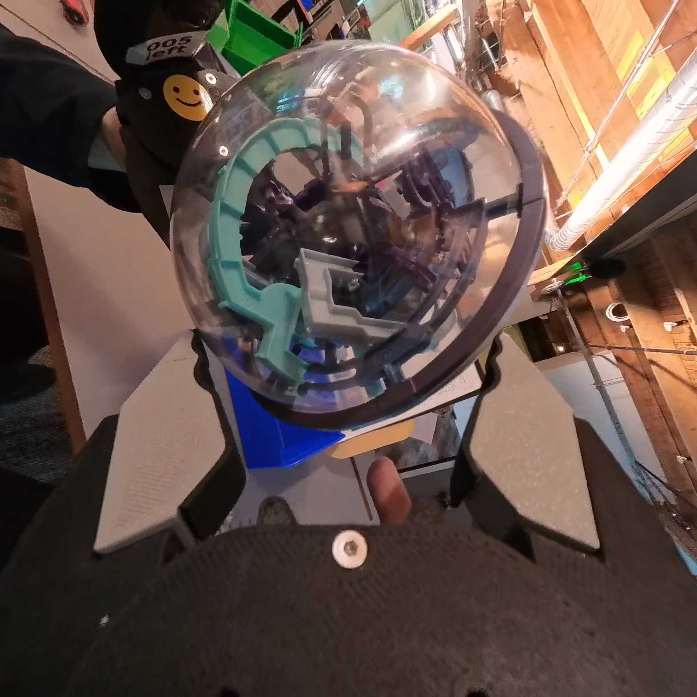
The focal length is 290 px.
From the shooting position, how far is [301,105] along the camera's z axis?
10.5cm

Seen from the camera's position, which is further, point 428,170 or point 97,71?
point 97,71

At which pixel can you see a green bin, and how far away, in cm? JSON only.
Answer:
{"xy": [252, 37], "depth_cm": 100.5}

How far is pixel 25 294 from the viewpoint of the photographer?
486 mm

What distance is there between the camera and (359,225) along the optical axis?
0.10 meters

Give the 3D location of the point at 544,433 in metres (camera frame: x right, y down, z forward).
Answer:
(0.051, 0.022, 0.076)

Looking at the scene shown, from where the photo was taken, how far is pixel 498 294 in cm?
8.6

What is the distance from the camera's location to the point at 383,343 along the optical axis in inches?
3.78

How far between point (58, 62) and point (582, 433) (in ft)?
1.25

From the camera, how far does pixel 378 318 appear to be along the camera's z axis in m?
0.10

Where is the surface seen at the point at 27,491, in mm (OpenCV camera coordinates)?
(-438, 195, 399)

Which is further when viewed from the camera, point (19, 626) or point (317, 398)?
point (317, 398)

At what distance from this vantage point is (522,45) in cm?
466.5

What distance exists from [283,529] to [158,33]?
216mm

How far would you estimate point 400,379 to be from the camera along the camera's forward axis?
95mm

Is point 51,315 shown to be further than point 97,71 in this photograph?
No

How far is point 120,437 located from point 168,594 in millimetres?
45

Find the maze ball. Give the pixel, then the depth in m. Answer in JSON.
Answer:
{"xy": [354, 233], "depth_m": 0.099}

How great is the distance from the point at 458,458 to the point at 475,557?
2.8 cm
